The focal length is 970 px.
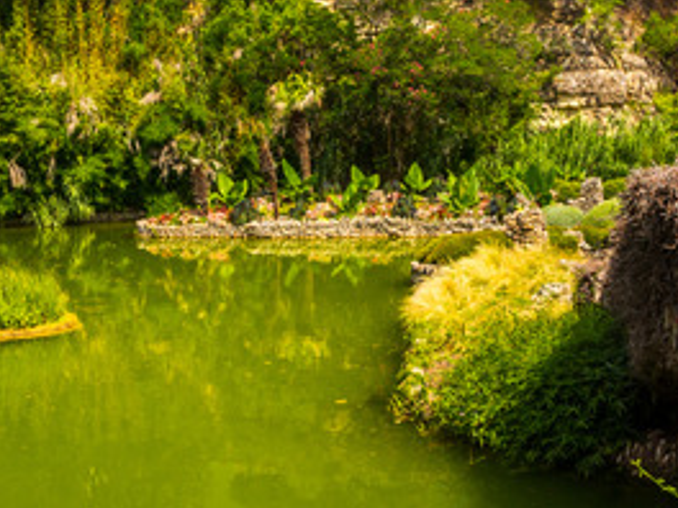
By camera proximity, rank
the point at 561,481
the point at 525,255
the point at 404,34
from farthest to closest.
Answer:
the point at 404,34, the point at 525,255, the point at 561,481

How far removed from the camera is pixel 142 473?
7.89 metres

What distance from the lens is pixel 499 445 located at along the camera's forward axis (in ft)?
25.9

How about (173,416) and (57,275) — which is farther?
(57,275)

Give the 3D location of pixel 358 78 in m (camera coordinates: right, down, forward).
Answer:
(0.54, -4.57, 25.09)

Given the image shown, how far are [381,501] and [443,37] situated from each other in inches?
762

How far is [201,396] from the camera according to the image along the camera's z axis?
9.89m

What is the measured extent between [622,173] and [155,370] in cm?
1547

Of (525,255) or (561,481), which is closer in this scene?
(561,481)

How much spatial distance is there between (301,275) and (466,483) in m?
9.47

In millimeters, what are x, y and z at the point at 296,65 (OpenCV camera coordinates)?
(-1060, -4933, 25338)

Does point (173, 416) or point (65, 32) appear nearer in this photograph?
point (173, 416)

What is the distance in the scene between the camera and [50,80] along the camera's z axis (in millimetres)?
26082

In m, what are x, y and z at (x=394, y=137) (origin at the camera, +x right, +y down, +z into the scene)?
(1.54, -3.16, 26.08)

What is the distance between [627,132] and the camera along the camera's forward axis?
26109mm

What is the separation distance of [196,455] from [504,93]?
1863cm

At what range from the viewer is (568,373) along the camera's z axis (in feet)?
26.1

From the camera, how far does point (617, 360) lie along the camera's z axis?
794cm

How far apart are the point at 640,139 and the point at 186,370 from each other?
17.8 metres

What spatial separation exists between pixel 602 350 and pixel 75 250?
48.0 ft

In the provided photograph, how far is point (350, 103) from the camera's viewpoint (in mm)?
25483

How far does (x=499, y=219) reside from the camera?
21796 mm

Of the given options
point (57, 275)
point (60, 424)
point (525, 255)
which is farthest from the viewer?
point (57, 275)
